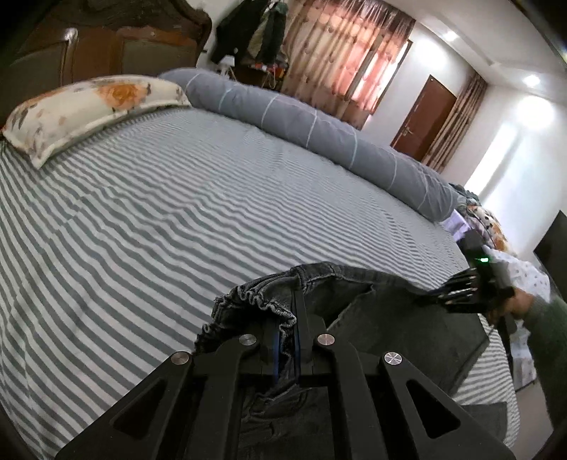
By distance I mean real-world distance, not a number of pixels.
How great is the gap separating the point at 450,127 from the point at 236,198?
12.921 ft

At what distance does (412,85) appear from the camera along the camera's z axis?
7.632 feet

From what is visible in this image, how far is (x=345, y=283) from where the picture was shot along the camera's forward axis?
0.17 metres

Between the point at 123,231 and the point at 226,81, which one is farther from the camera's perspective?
the point at 226,81

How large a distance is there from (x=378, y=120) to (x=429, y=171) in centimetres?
259.9

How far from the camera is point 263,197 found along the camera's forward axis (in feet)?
1.30

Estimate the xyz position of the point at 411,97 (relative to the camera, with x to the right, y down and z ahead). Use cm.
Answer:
(199.7, -224.1, 244.9)

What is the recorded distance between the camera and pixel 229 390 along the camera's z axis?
50 mm

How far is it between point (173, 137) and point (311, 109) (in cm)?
60.3

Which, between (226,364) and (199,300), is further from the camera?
(199,300)

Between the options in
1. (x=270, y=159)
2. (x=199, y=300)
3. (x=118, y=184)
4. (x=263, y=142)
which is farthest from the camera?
(x=263, y=142)

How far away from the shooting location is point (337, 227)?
0.44 m

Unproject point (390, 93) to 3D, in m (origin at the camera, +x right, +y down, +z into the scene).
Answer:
(1.633, -2.250, 2.509)

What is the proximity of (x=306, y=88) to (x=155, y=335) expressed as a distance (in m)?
3.46

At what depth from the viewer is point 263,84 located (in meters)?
2.06

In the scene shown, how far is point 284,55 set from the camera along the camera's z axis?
2.31 m

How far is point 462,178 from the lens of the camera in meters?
2.34

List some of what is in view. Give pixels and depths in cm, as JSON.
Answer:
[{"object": "dark grey denim pants", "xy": [372, 301], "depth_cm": 18.5}, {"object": "grey-and-white striped bed", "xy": [160, 212], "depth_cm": 26.4}]
